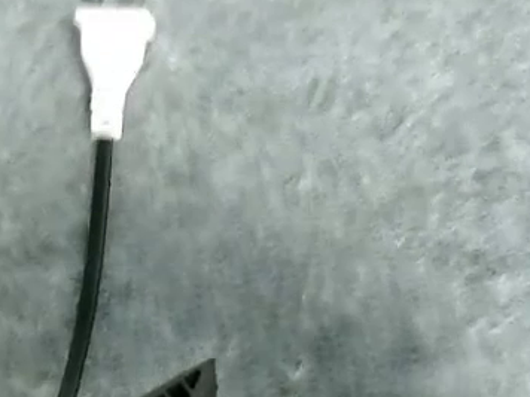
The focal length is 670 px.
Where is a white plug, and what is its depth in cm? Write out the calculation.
Position in the image: (116, 34)
Endpoints: (115, 6), (115, 140)
Apparent size = 140 − 6 = 134 px
Real size ≈ 4.3 cm
Depth = focal length × real size ÷ apparent size = 670 × 4.3 ÷ 134 = 21.5 cm
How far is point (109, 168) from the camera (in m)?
0.215
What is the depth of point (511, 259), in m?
0.199
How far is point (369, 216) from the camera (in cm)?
20.6
